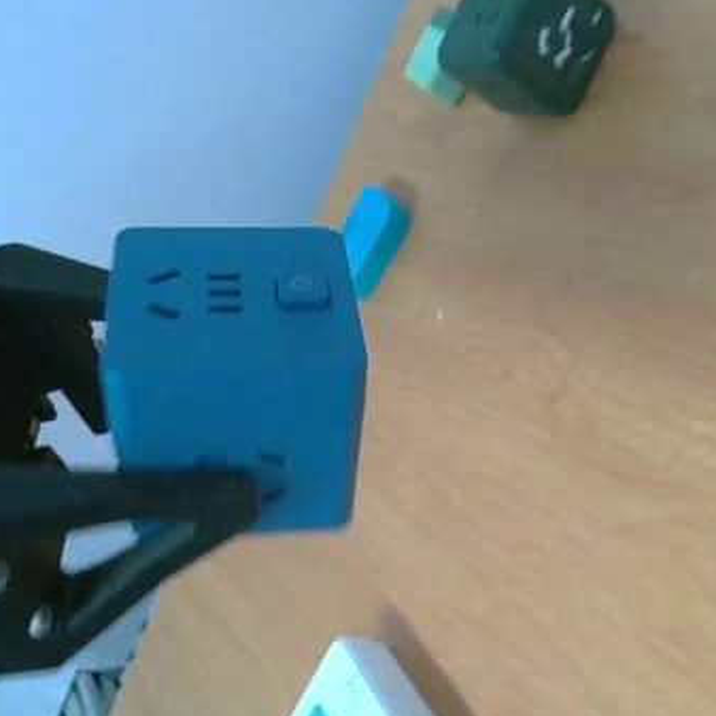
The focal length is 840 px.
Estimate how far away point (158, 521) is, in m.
0.199
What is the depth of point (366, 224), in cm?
51.8
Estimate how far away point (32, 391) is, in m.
0.260
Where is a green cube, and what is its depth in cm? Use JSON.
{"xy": [527, 41], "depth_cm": 38.4}
